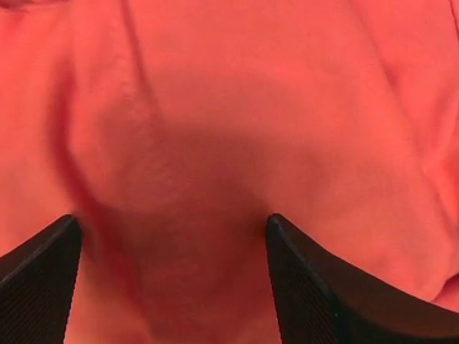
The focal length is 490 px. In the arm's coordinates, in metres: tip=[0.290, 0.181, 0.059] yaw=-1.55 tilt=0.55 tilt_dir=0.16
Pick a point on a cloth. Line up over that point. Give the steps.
Cloth: at (181, 50)
Where the gripper would land: (169, 226)
Error right in the picture: about 0.004 m
Error up in the picture: about 0.053 m
Picture right, in the arm's axes = (cos(yaw), sin(yaw)) = (cos(-1.55), sin(-1.55)) = (0.021, -1.000)
Picture up, in the arm's axes = (-sin(yaw), cos(yaw)) = (1.000, 0.021)
Move = error right * picture right + error up * picture up = 0.004 * (0.021, -1.000) + 0.053 * (1.000, 0.021) = (0.053, -0.003) m
New position = tip + move = (0.290, 0.181) + (0.053, -0.003) = (0.343, 0.178) m
Distance to move = sqrt(0.053^2 + (-0.003)^2) = 0.053 m
Already lined up (within 0.02 m)? 0.053 >= 0.02, so no
